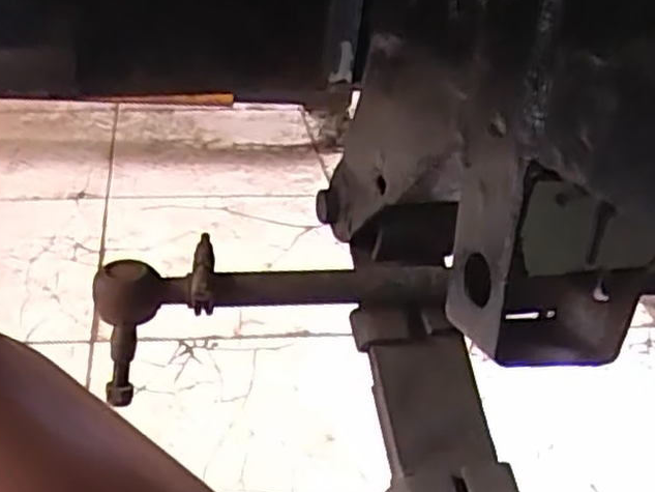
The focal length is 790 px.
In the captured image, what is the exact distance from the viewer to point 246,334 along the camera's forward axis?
109.3 cm

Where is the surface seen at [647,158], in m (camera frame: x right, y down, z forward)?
(0.096, -0.026, 0.256)

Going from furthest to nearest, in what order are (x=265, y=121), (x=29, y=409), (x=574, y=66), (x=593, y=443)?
(x=265, y=121) > (x=593, y=443) > (x=574, y=66) > (x=29, y=409)

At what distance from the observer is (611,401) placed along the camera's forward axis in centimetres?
104.2

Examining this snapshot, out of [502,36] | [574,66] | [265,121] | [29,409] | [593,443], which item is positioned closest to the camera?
[29,409]

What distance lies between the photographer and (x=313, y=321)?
1082 millimetres

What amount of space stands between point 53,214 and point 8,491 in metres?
1.153

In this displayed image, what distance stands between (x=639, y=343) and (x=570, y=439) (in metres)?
0.245

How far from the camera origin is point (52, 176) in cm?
139.5

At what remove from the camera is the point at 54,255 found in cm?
121.3

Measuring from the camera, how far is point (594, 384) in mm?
1066

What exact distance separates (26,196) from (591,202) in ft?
3.882

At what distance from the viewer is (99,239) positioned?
48.70 inches

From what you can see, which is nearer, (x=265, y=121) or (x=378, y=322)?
(x=378, y=322)

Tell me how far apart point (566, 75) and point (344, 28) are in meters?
0.201

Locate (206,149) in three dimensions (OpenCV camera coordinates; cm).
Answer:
(-24.0, -18.8, 154.9)

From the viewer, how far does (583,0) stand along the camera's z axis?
0.920 feet

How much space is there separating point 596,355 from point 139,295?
0.840ft

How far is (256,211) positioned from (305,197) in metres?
0.102

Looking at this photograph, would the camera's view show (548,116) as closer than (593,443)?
Yes

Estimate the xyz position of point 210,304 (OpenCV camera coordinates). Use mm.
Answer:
(-71, 35, 471)

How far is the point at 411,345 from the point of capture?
19.76 inches

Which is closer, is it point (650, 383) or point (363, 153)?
point (363, 153)
